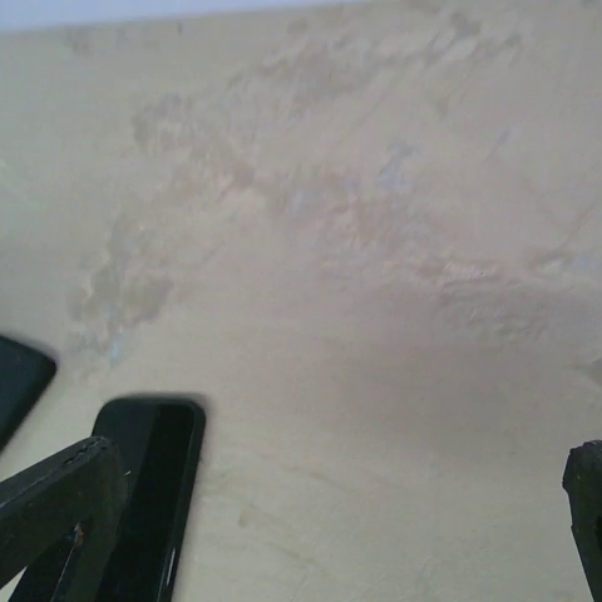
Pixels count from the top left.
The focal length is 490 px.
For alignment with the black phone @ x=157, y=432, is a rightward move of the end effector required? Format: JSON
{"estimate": false}
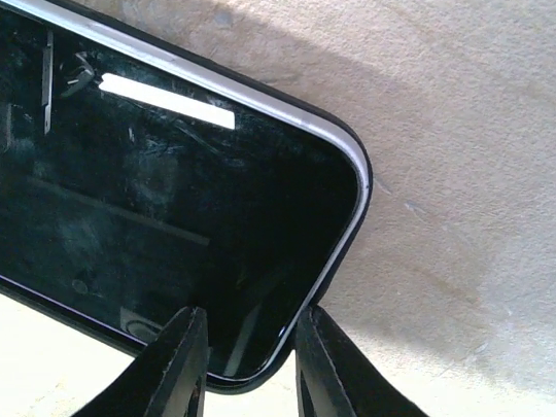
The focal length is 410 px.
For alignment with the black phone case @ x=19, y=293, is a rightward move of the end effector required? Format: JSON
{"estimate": false}
